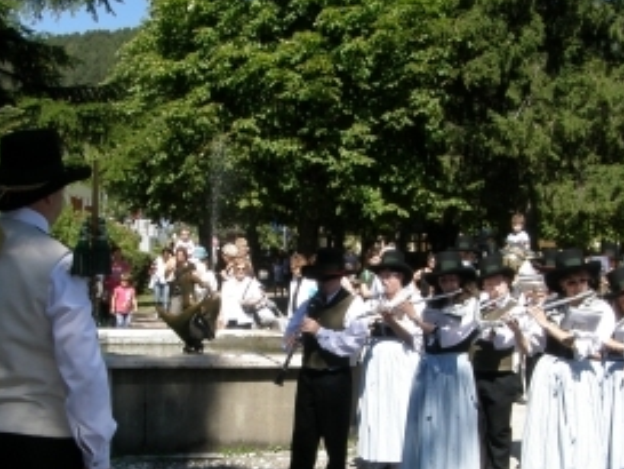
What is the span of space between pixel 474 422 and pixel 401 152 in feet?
92.2

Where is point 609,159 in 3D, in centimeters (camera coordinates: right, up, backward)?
(823, 208, -3546)

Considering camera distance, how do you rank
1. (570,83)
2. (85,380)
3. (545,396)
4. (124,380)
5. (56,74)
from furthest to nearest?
(570,83), (56,74), (124,380), (545,396), (85,380)

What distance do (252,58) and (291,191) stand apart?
3864 millimetres

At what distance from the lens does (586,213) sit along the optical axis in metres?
34.6

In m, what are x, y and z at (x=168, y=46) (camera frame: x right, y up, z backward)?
(-4.26, 5.52, -38.31)

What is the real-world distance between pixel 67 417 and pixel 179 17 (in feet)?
112

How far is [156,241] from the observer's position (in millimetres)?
51661

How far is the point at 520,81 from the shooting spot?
3473 cm

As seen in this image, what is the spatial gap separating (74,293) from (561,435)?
4.47 meters

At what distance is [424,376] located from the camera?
8.38 m

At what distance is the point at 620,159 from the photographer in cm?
3562

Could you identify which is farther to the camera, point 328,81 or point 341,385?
point 328,81

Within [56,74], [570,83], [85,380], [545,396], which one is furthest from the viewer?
[570,83]

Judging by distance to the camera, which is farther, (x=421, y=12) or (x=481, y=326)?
(x=421, y=12)

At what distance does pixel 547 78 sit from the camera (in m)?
34.6

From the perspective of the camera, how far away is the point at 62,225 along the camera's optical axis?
32616mm

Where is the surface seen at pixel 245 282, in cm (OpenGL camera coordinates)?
(-89, -65, -1709)

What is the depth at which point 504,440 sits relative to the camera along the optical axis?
1013cm

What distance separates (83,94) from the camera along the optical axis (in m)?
27.8

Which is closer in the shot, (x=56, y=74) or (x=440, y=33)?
(x=56, y=74)

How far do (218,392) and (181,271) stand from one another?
2.37 metres

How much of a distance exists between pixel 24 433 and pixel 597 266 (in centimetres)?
529
